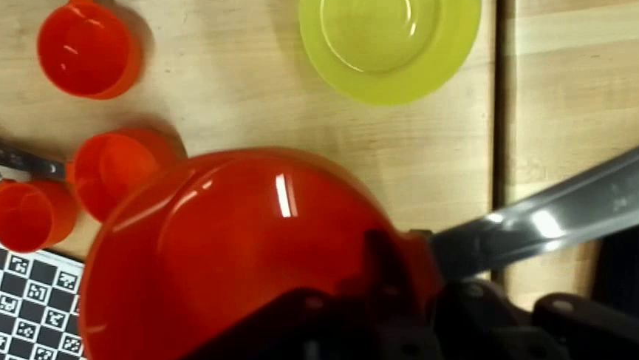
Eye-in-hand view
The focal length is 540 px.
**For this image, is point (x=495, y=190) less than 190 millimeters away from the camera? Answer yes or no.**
No

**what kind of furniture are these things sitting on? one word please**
table

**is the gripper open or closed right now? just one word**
closed

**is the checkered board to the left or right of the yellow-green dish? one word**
left

